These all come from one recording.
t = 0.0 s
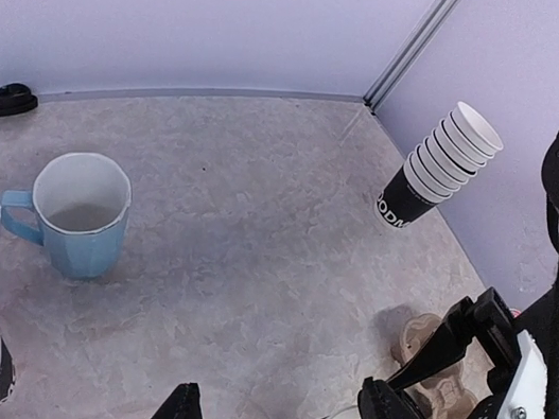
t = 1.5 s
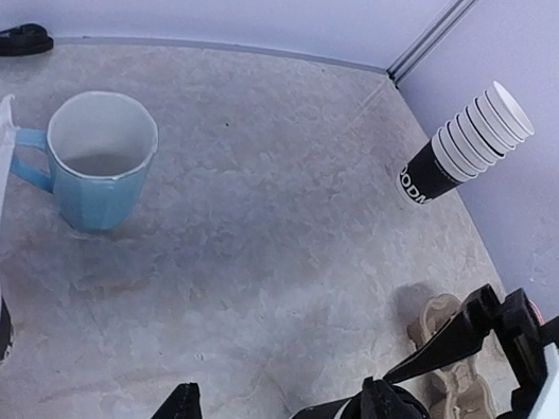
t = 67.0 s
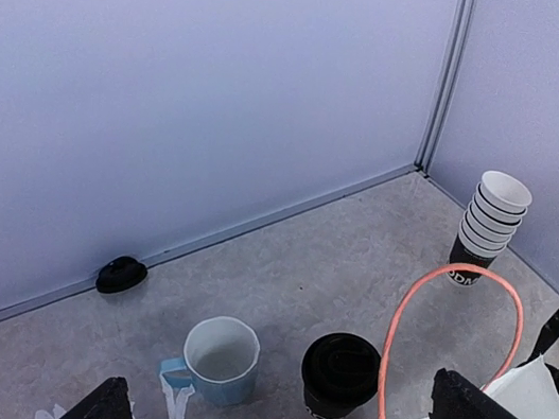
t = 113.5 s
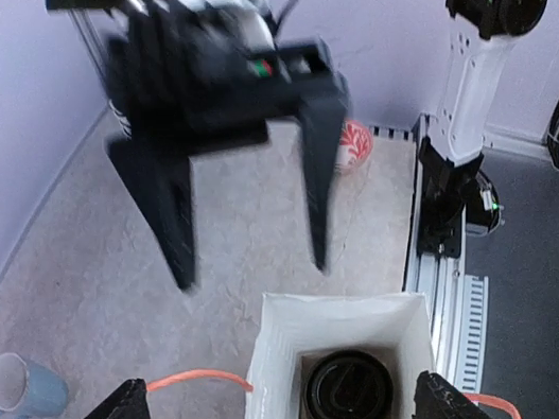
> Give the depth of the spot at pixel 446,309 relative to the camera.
0.481 m.
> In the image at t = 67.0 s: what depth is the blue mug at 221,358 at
0.446 m.
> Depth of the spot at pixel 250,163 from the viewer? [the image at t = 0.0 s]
0.531 m.
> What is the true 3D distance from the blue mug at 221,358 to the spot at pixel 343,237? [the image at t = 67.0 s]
0.333 m.
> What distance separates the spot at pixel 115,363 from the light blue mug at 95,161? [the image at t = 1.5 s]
0.173 m.
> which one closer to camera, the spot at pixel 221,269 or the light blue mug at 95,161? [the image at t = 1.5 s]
The light blue mug at 95,161.
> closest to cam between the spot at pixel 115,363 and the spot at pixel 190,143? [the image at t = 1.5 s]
The spot at pixel 115,363.
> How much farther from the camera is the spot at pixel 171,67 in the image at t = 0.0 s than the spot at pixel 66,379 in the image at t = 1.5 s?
0.301 m.
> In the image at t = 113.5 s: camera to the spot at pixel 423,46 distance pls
0.587 m.
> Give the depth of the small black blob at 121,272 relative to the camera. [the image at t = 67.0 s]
0.552 m.
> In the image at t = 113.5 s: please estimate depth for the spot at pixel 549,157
0.611 m.
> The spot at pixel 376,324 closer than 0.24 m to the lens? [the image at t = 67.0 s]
No.
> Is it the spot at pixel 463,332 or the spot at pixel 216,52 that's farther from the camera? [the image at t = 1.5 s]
The spot at pixel 216,52.
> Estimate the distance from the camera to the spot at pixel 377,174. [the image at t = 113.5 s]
0.633 m.
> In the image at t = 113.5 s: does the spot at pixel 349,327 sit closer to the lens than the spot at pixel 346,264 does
Yes.
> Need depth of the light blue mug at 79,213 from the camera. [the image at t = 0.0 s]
0.325 m.
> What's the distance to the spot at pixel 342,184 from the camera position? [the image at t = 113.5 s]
0.627 m.
